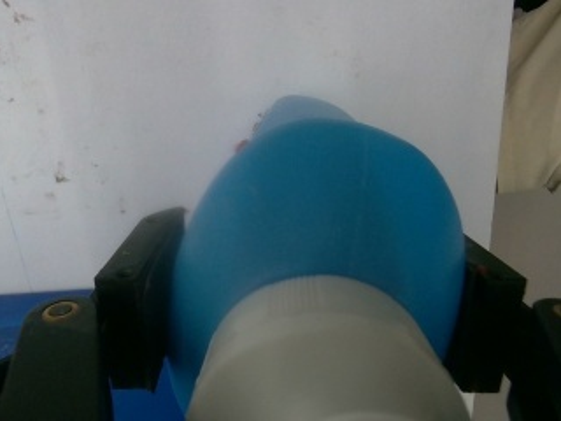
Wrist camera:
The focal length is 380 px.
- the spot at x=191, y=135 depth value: 21 centimetres
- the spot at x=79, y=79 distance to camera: 20 centimetres
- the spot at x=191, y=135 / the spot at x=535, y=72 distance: 29 centimetres
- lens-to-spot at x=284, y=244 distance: 7 centimetres
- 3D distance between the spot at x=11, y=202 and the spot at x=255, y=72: 17 centimetres
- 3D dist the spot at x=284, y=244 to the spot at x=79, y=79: 19 centimetres
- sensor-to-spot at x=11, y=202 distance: 22 centimetres
